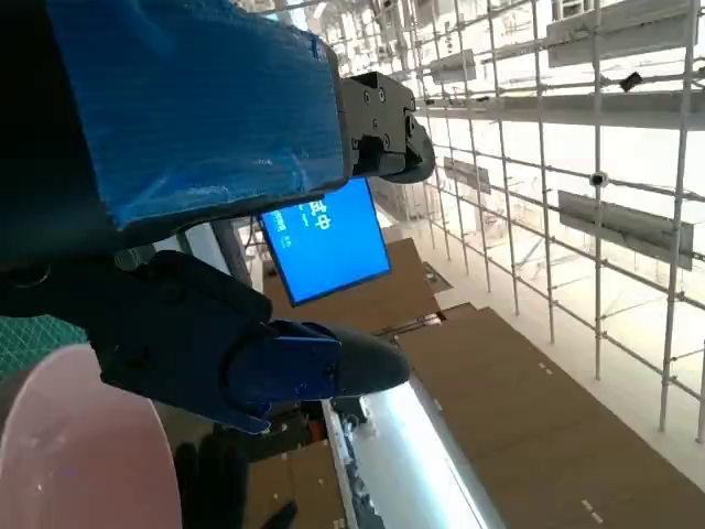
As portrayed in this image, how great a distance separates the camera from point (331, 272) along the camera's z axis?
1.341 m

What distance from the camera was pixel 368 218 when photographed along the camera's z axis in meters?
1.332

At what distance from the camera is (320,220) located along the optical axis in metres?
1.284

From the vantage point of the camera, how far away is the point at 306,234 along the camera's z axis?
1284mm

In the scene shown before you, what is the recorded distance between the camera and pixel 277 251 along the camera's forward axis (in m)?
1.271

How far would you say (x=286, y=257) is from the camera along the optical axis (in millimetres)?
1284

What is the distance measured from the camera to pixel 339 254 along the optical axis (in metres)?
1.333

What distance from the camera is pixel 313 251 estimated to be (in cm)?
130.5

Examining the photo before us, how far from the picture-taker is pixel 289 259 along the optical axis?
1288 millimetres
